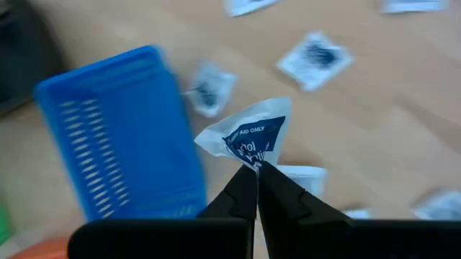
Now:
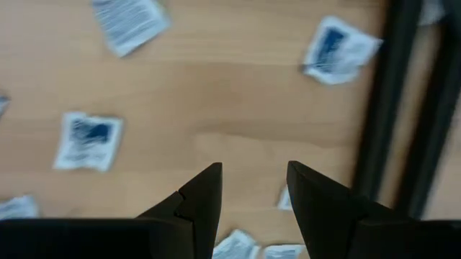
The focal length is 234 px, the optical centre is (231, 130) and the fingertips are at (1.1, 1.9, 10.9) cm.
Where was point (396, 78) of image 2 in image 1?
out of view
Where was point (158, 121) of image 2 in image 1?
[377, 75]
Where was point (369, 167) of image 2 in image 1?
out of view
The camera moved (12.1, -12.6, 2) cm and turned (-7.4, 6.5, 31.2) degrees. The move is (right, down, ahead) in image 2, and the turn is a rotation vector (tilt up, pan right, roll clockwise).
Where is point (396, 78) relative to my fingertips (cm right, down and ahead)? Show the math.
In image 1: out of view, so can't triangulate
Estimated depth: about 19.0 cm
Right of the camera: about 13.6 cm
Down from the camera: about -4.3 cm
Offset = (right, down, depth) - fingertips = (13.6, -4.3, 19.0) - (1.1, 1.9, 10.9) = (12.5, -6.2, 8.1) cm
Between the fingers? no
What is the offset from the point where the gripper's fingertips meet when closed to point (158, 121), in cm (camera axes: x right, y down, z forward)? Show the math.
In image 1: (377, 75)
Lens distortion: small
Corrected for the turn = (377, 75) rotated by (7.4, -6.5, -31.2) degrees = (294, -15)
Shift in x = 294 - 158 = 136 px
Pixels from centre = 294 - 231 = 63 px
Depth = (focal length * move right - pixels from centre * move ahead) / shift = (234 * 12.1 - 63 * 2) / 136 = (2831.4 - 126) / 136 = 2705.4 / 136 = 19.9 cm
Right of the camera = (x - centre x) * depth / focal length = (158 - 231) * 19.9 / 234 = -6.2 cm
Down from the camera = (y - centre y) * depth / focal length = (121 - 130) * 19.9 / 234 = -0.8 cm
Offset = (right, down, depth) - fingertips = (-6.2, -0.8, 19.9) - (1.1, 1.9, 10.9) = (-7.3, -2.7, 9.0) cm
Between the fingers? no
